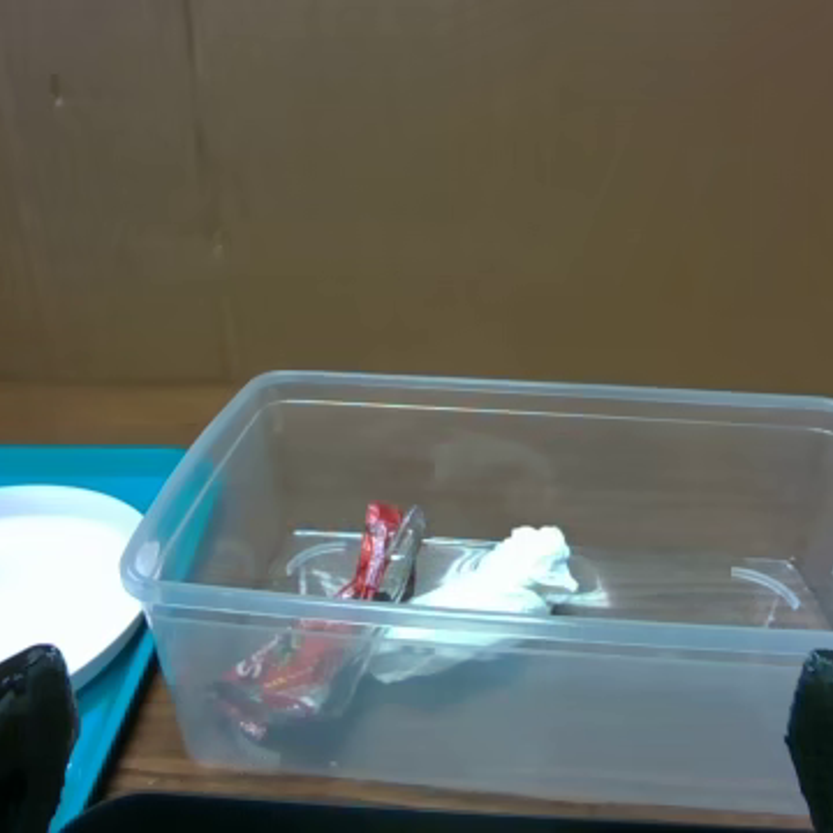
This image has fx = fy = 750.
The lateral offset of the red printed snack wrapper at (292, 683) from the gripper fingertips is 5.0 centimetres to the left.
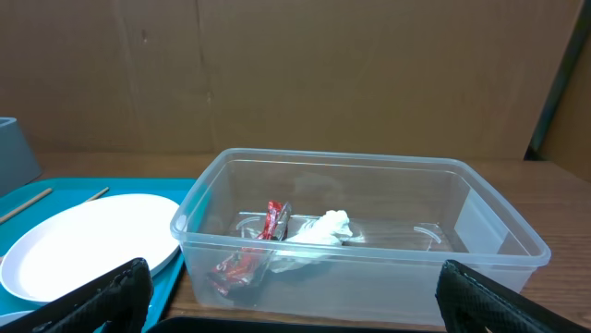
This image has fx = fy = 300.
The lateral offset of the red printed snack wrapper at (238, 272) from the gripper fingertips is 5.0 centimetres to the left.
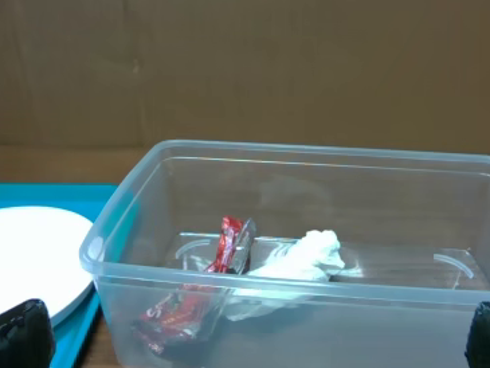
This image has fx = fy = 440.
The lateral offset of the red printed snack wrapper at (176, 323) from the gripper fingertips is 5.2 centimetres to the left.
